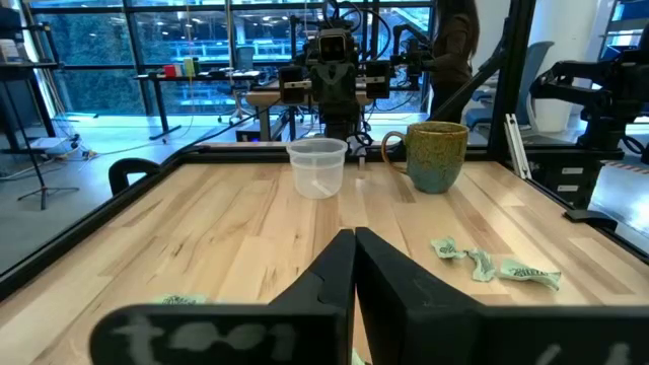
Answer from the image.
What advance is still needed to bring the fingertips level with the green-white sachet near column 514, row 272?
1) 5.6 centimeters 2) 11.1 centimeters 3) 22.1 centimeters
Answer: 3
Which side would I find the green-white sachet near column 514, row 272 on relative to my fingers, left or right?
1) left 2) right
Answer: 2
